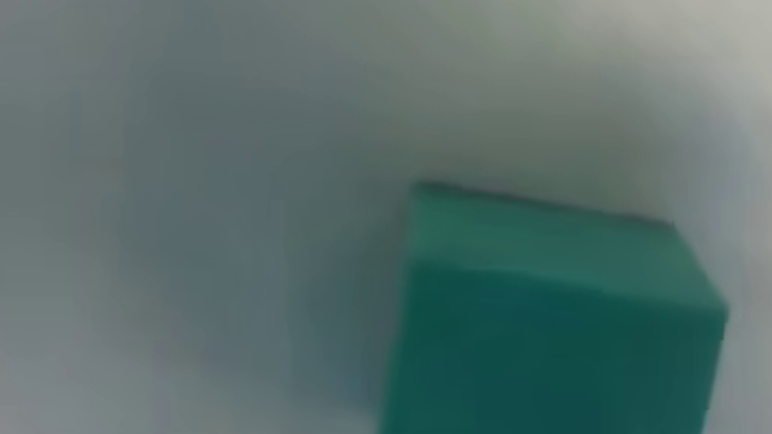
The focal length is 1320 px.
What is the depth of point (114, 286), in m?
0.218
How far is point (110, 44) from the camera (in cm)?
20.8
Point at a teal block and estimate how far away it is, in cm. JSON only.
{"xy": [557, 350], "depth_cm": 17.4}
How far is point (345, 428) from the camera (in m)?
0.220
